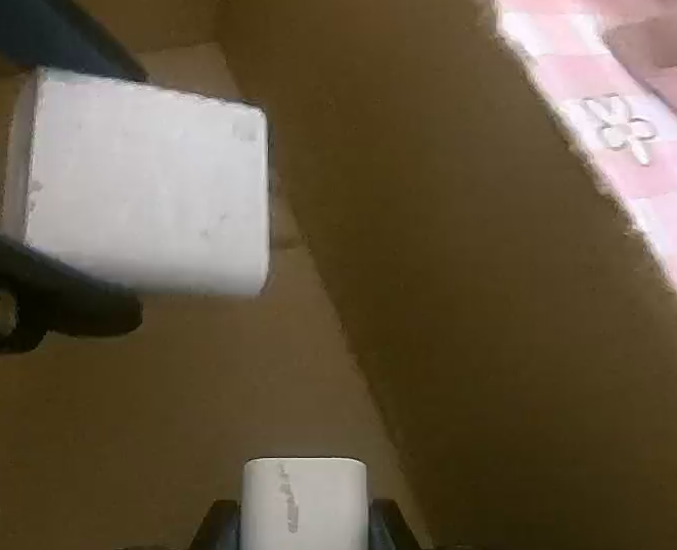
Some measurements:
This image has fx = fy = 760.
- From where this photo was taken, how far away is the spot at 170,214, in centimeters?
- approx. 14.4 cm
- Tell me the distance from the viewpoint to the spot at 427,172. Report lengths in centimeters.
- approx. 16.0 cm
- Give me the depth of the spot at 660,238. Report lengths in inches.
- approx. 11.3 in
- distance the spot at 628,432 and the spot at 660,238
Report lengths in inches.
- approx. 7.4 in
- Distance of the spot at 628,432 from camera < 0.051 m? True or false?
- false
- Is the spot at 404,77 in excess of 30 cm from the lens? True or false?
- false
